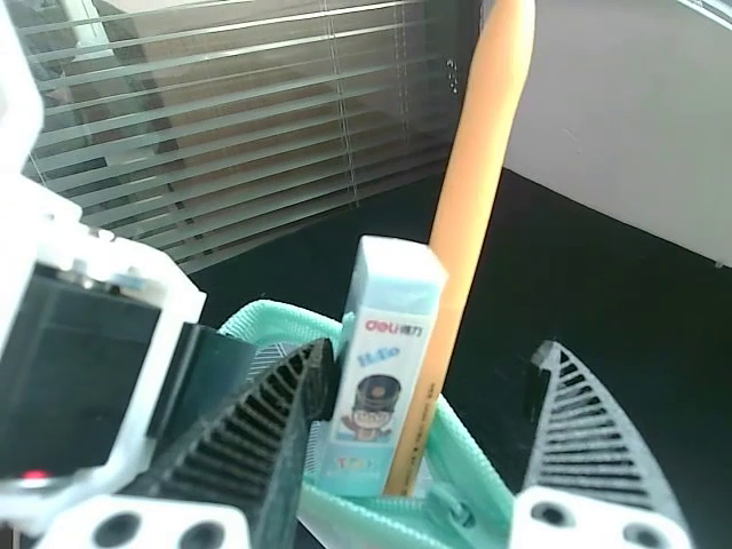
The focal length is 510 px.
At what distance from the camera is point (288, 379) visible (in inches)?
4.61

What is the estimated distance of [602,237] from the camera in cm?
59.6

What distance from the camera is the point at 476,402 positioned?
0.426 meters

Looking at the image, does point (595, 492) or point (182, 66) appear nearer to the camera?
point (595, 492)

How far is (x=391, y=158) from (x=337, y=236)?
0.525 ft

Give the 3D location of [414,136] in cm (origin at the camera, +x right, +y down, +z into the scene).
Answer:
(5.1, -20.4, 76.1)

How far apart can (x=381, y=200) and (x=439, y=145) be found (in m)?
0.137

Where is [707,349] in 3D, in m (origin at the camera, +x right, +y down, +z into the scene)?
(0.278, 0.064, 0.438)

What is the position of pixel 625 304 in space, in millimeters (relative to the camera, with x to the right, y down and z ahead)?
(236, 29, 498)

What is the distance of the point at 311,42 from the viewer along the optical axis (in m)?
0.622

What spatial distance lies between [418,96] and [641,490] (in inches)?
28.07

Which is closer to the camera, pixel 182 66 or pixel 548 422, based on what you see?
pixel 548 422

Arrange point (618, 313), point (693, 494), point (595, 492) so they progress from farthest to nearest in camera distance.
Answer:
1. point (618, 313)
2. point (693, 494)
3. point (595, 492)

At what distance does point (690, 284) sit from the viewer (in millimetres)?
508

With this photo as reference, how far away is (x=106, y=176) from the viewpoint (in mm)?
572

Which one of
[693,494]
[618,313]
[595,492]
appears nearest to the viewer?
[595,492]

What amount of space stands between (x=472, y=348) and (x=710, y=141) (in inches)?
10.98

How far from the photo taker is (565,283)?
53.7 centimetres

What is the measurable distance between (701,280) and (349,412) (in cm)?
50.2

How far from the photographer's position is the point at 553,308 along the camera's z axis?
0.507m

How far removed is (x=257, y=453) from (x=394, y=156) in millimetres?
695

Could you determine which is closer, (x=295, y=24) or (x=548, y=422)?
(x=548, y=422)

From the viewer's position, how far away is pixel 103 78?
1.738 ft
